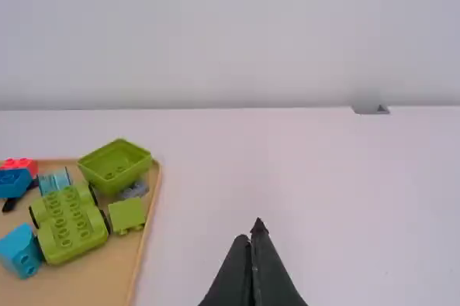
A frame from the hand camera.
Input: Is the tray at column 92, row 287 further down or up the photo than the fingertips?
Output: down
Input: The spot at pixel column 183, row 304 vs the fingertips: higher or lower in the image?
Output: lower
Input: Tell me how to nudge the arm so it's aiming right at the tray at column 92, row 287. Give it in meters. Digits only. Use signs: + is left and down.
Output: (+0.143, +0.167)
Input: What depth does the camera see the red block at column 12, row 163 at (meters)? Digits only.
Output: 0.383
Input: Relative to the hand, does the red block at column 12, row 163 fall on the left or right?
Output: left
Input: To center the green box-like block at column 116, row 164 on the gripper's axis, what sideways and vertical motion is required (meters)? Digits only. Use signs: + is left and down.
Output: (+0.167, +0.122)
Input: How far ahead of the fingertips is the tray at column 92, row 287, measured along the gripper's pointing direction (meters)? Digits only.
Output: 0.114
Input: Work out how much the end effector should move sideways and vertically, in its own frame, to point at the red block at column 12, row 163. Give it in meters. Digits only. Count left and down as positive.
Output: (+0.305, +0.124)
